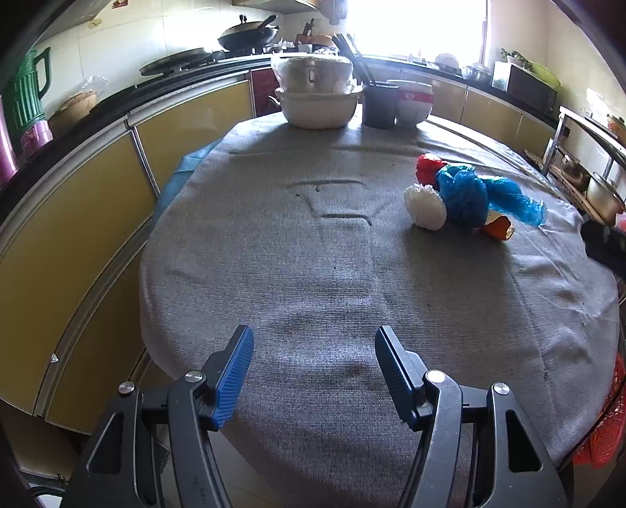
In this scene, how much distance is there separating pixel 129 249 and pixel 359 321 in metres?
0.453

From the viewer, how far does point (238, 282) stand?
19.2 centimetres

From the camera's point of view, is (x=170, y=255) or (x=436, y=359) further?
(x=170, y=255)

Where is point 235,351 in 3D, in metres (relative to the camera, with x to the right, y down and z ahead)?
(-0.033, 0.036, 0.094)

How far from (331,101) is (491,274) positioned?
38.8 centimetres

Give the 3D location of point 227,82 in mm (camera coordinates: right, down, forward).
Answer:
(-225, -495, 469)

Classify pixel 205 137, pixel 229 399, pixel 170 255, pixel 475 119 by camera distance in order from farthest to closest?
pixel 475 119 → pixel 205 137 → pixel 170 255 → pixel 229 399

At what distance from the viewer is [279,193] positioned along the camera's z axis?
0.272 metres

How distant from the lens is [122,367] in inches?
14.84

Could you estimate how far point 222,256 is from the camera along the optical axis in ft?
0.688

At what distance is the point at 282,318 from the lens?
17.1 centimetres

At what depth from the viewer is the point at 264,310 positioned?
0.175 meters

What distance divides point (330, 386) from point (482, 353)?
0.122 metres

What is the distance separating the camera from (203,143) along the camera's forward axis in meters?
0.485

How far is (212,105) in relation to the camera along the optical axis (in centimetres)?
45.7

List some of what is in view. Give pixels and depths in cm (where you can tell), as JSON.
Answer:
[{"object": "crumpled blue plastic bag", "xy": [470, 195], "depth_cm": 19.0}, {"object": "red wrapper", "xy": [427, 166], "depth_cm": 25.1}, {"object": "covered pot", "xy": [317, 98], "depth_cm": 36.0}, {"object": "white crumpled ball", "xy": [425, 207], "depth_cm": 21.2}, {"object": "red basket", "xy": [605, 426]}, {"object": "dark chopstick holder", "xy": [378, 106], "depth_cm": 41.0}]

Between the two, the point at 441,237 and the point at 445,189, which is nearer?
the point at 445,189

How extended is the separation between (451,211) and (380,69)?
4.822 ft
